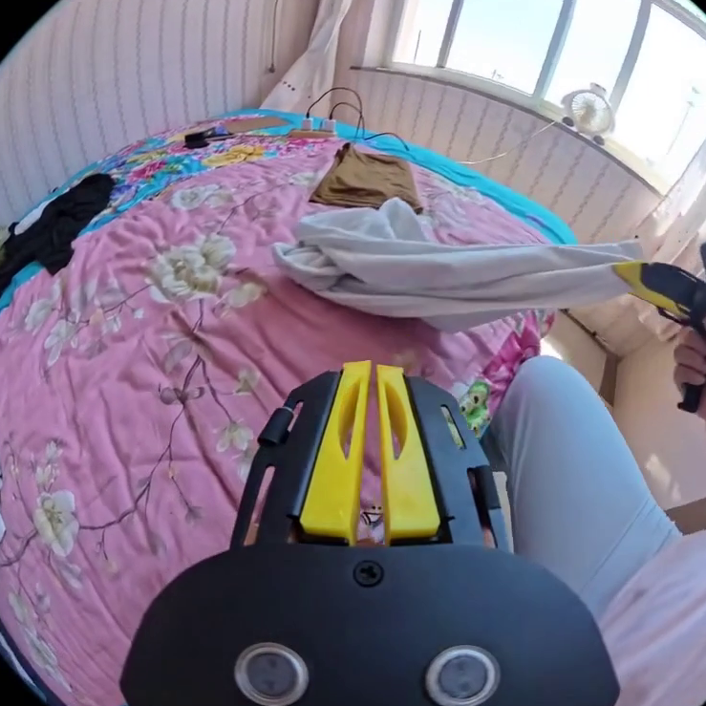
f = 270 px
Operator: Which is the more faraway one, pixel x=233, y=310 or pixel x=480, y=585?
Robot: pixel x=233, y=310
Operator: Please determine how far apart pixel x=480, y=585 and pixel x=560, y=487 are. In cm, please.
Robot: ~29.5 cm
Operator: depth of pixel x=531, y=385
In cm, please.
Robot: ~33.1 cm
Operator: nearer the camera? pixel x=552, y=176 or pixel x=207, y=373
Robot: pixel x=207, y=373
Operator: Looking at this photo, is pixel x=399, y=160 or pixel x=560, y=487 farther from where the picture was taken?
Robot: pixel x=399, y=160
